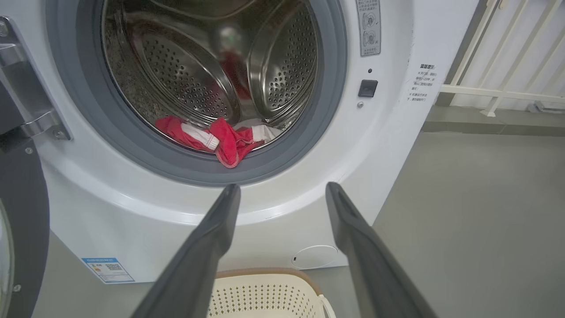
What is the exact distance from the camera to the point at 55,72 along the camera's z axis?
0.751 feet

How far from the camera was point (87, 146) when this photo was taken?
0.949ft

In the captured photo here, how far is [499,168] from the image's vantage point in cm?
104.4

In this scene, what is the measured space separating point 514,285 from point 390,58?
0.758 metres

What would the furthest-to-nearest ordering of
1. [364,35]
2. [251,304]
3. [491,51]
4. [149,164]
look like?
[491,51], [251,304], [149,164], [364,35]

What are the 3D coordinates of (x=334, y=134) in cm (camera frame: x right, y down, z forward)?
(7.7, -5.6, 32.9)

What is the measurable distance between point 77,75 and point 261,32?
44.5 cm

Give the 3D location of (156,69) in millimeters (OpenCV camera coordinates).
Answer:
(-346, -275, 568)

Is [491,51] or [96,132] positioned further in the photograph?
[491,51]

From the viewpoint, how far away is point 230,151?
0.383 meters

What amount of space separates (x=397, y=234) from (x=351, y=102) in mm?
563

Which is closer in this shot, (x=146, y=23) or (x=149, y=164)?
(x=149, y=164)

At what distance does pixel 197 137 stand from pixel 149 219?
0.164m

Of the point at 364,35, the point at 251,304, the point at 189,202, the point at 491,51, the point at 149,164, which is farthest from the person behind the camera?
the point at 491,51

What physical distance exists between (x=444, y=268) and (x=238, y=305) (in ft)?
1.903

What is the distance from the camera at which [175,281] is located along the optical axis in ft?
0.199

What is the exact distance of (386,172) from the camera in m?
0.367

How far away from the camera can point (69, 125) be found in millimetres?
268

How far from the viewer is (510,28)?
1.141 metres

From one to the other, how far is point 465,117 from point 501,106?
414 millimetres

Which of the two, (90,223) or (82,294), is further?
(82,294)

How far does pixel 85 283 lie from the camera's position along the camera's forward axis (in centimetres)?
50.6

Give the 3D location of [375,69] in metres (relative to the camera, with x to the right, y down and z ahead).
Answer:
(0.119, -0.132, 0.276)
